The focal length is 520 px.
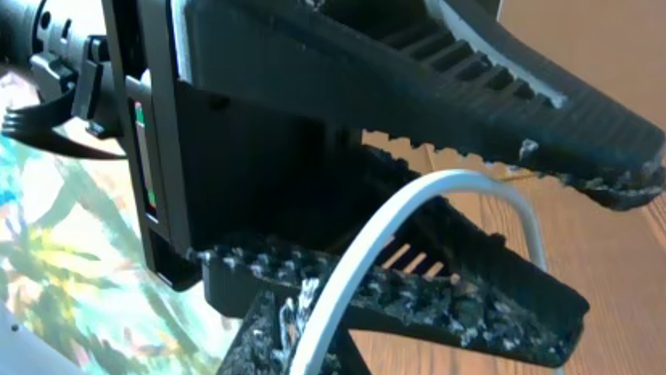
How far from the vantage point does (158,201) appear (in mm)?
113

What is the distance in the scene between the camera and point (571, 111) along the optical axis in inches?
3.38

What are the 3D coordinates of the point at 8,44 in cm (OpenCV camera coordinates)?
(-10.2, -4.5, 15.2)

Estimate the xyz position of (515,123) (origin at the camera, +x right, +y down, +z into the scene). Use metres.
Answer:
(0.027, -0.010, 0.080)

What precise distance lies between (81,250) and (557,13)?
1.025m

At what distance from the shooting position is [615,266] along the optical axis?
0.633m

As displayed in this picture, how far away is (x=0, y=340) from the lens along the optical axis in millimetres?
350

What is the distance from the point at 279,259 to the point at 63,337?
142.6 cm

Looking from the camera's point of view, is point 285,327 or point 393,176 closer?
point 285,327

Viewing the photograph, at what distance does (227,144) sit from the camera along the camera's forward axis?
11.3 cm

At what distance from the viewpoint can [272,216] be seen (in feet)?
0.433

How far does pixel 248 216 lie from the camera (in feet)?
0.419

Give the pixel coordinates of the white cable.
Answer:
(369, 243)

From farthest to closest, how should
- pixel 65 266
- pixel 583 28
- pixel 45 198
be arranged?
pixel 65 266 > pixel 45 198 > pixel 583 28

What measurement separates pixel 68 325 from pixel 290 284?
1.386 metres

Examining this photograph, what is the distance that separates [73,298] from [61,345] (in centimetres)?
20.0

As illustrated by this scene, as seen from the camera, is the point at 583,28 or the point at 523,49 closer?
the point at 523,49

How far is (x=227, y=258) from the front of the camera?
116 millimetres
